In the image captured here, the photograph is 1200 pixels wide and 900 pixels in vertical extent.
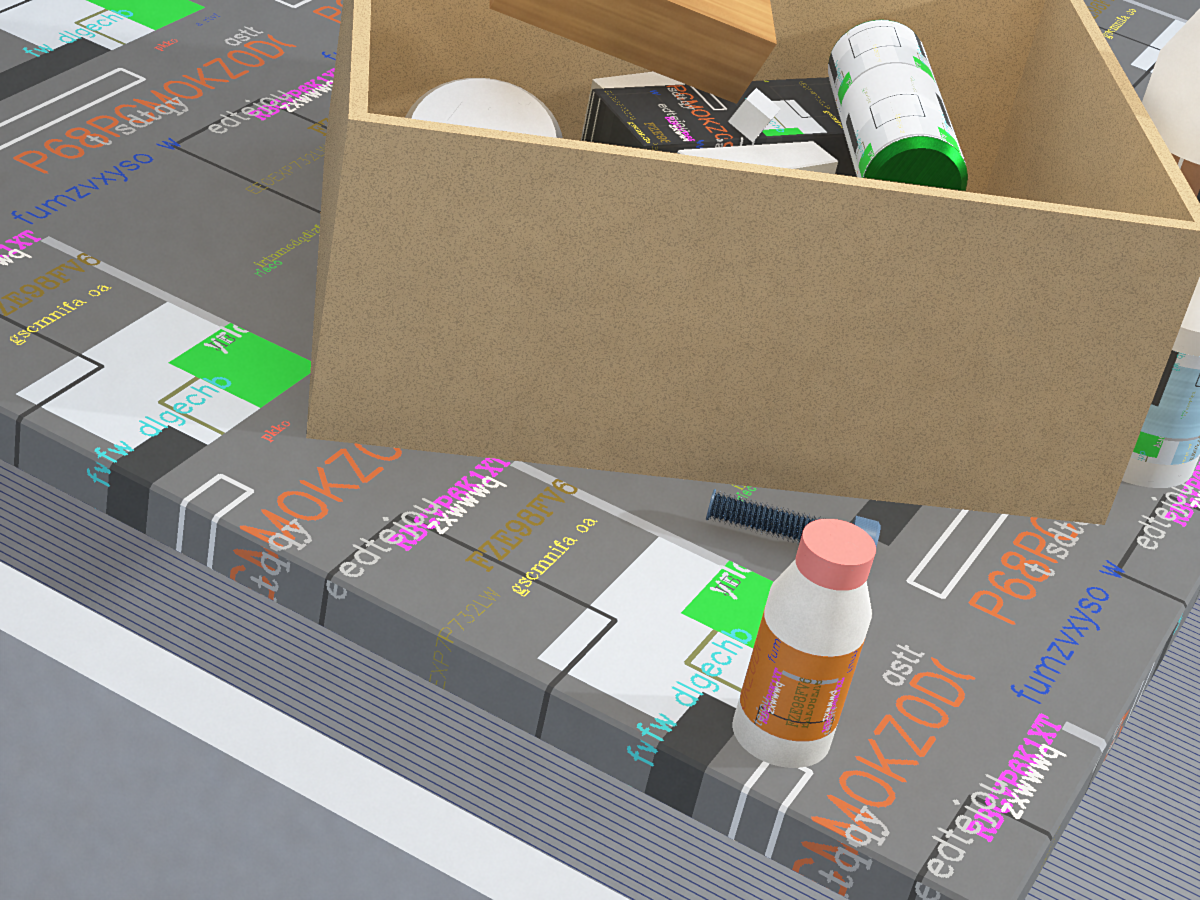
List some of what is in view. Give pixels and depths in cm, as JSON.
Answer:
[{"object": "cube", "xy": [754, 115], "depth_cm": 118.7}]

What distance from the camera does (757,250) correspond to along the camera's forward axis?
41.02 inches

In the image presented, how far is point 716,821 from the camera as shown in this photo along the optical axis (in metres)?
0.955

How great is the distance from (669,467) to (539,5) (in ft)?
0.839

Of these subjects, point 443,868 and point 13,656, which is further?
point 13,656

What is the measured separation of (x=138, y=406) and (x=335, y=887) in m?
0.574

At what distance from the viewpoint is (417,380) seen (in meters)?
1.070

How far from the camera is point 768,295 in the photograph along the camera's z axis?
3.466 ft

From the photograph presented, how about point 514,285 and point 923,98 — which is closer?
point 514,285

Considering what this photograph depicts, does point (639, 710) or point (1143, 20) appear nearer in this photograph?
point (639, 710)

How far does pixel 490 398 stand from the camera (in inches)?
42.48

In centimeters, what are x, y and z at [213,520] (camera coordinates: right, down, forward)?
(-17.3, 3.2, 102.3)

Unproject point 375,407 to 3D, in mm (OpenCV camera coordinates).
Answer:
(-106, -20, 1077)

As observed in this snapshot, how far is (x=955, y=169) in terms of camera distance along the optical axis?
3.715ft

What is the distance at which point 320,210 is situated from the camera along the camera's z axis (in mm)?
1263

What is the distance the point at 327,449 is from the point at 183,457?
2.69 inches

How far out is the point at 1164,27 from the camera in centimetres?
171.6

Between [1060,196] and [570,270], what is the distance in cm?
33.4
